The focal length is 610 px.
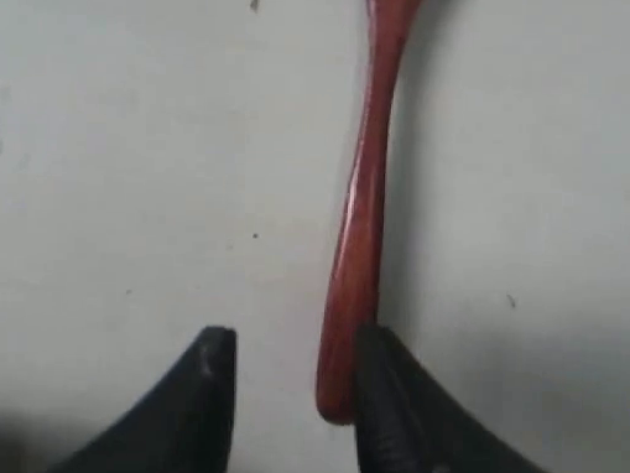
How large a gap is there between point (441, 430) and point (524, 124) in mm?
112

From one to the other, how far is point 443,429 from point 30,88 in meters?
0.136

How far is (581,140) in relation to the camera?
0.171 meters

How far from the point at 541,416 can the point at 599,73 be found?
3.82 inches

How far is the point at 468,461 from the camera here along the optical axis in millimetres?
75

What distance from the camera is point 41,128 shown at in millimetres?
160

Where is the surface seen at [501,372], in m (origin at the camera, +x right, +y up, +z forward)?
(0.052, -0.038, 0.175)

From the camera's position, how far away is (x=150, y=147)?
0.534ft

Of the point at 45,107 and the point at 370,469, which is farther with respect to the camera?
the point at 45,107

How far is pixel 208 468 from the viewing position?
9.0cm

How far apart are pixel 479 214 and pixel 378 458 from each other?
0.090 meters

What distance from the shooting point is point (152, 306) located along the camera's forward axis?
0.546 feet

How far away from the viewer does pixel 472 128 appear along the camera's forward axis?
16.8 centimetres

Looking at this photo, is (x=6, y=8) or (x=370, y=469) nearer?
(x=370, y=469)

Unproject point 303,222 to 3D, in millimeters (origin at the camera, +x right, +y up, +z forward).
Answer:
(-3, 4, 167)

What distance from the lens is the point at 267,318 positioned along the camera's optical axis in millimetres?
169

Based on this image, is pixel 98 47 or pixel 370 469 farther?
pixel 98 47

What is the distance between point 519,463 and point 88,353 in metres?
0.125

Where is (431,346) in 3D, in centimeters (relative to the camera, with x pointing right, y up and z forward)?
(3.2, -3.0, 17.3)

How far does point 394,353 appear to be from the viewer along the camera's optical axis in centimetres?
10.5

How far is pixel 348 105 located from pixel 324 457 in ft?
0.320
